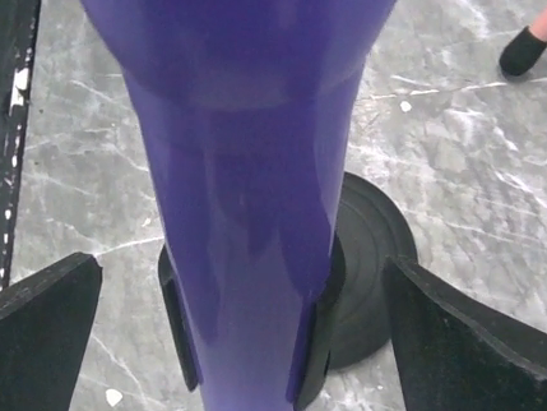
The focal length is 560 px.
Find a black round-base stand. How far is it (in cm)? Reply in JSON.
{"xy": [372, 226], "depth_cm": 31.2}
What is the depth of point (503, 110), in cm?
33.2
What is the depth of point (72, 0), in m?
0.413
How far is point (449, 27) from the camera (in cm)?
35.5
